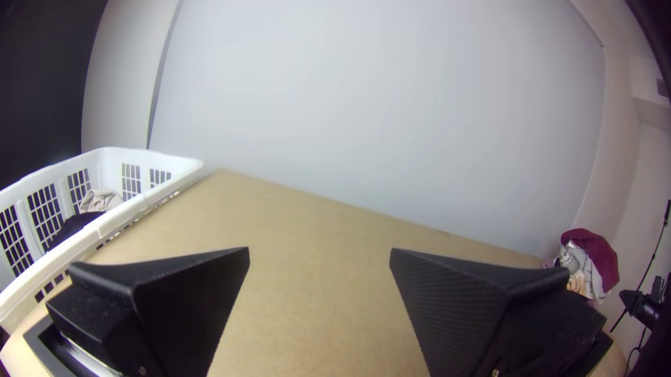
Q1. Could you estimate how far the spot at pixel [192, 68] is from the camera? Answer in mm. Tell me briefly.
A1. I'd say 615 mm.

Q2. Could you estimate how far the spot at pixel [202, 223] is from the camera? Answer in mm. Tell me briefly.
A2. I'd say 332 mm.

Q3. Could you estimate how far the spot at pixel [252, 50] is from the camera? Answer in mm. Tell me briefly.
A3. I'd say 588 mm.

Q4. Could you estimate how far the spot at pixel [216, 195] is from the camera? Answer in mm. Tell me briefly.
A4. I'd say 426 mm.

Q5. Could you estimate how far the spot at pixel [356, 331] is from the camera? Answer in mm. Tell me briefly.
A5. I'd say 229 mm.

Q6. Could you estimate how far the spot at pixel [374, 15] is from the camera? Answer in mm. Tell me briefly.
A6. I'd say 524 mm.

